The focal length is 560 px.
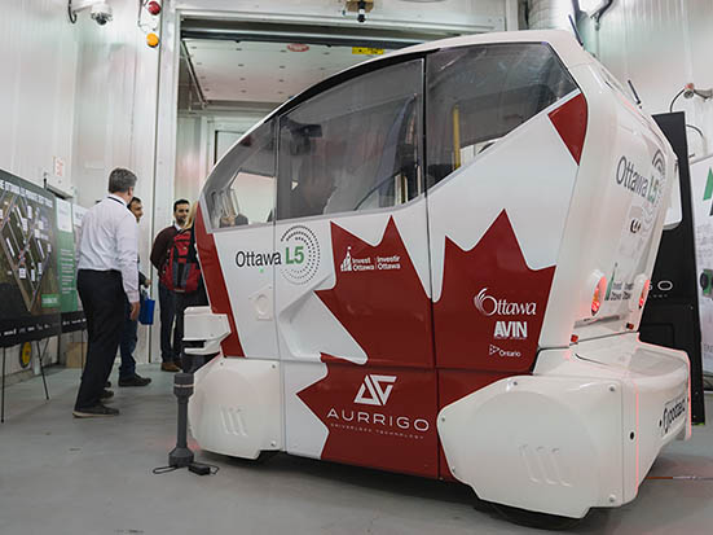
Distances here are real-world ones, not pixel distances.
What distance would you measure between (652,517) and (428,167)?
5.03 feet

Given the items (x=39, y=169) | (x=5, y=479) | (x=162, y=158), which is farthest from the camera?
(x=162, y=158)

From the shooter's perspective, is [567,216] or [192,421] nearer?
[567,216]

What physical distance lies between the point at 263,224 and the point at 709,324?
4.15 meters

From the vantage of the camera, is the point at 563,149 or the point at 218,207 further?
the point at 218,207

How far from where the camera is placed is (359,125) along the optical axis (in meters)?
2.42

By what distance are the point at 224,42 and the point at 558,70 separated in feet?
25.5

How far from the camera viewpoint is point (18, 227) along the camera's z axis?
4.23 m

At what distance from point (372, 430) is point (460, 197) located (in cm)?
100

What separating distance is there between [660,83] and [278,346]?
5035 mm

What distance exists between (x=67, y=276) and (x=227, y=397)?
321 cm

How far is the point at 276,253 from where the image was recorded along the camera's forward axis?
2.55 meters

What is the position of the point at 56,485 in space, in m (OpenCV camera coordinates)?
(-1.29, 0.93, 2.41)

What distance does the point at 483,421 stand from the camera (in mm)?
1962

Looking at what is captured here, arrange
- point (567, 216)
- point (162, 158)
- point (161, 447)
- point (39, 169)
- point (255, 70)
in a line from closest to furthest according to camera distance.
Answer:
point (567, 216) → point (161, 447) → point (39, 169) → point (162, 158) → point (255, 70)

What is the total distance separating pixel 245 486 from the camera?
240 cm

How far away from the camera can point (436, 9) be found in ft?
24.5

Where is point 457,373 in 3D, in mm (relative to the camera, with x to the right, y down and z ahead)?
(374, 393, 2070)

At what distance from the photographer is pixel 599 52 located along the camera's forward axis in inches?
271

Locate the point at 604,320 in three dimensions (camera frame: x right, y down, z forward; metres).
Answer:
(1.01, 0.22, 2.27)

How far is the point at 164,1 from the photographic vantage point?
7.12 metres

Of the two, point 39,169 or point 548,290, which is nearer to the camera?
point 548,290

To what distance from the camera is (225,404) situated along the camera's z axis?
2674 mm
